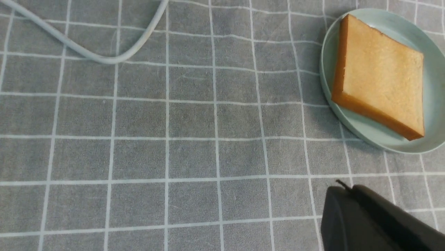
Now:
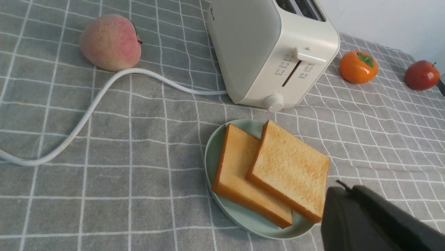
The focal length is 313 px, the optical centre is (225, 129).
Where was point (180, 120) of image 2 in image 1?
[267, 10]
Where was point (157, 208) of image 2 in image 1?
[244, 115]
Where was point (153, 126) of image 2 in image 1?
[236, 18]
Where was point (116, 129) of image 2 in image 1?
[196, 21]
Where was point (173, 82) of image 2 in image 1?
out of view
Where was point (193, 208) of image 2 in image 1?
[284, 117]
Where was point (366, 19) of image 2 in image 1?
out of view
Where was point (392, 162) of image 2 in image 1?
out of view
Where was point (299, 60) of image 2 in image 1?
out of view
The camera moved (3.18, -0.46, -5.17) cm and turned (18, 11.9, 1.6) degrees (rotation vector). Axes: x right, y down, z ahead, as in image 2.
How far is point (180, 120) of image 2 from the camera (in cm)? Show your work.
Match in image 1: (267, 10)
Lens distortion: small
Without the rotation = (267, 10) rotated by (-18, -11.9, -1.6) degrees = (199, 114)
Shift in x = 199 - 180 = 19 px
Pixels from centre = 199 - 225 = -26 px
Depth = (focal length × move right - pixels from centre × move ahead) / shift = (313 × 3.18 - (-26) × (-5.17)) / 19 = (995.34 - 134.42) / 19 = 860.92 / 19 = 45.3 cm
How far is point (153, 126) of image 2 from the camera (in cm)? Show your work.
Match in image 1: (236, 18)
Lens distortion: small
Without the rotation = (236, 18) rotated by (-18, -11.9, -1.6) degrees = (170, 121)
Shift in x = 170 - 153 = 17 px
Pixels from centre = 170 - 225 = -55 px
Depth = (focal length × move right - pixels from centre × move ahead) / shift = (313 × 3.18 - (-55) × (-5.17)) / 17 = (995.34 - 284.35) / 17 = 710.99 / 17 = 41.8 cm
